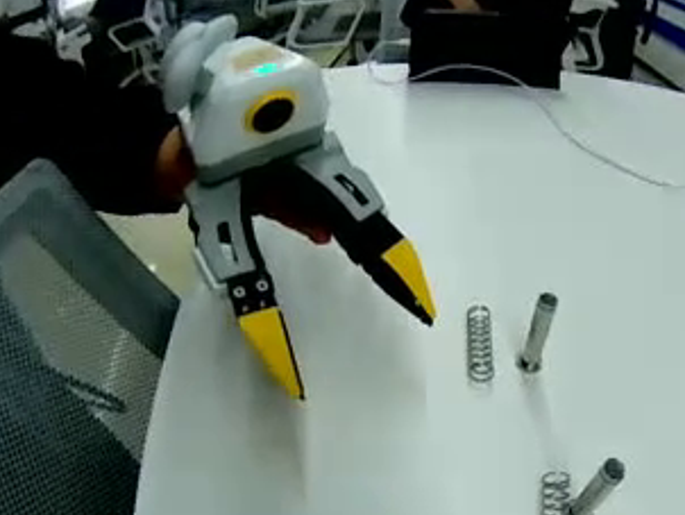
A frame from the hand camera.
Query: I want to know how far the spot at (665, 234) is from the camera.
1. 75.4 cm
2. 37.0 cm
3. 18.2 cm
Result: 2
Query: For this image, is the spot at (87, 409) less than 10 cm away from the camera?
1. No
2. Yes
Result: 1
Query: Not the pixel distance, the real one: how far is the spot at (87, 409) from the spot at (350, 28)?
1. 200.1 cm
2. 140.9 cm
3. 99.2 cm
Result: 1
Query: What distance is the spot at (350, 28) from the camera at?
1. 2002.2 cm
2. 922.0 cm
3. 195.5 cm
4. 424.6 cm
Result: 3
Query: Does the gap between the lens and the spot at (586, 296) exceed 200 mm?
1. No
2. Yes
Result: 2
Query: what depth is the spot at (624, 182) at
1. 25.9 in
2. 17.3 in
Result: 2
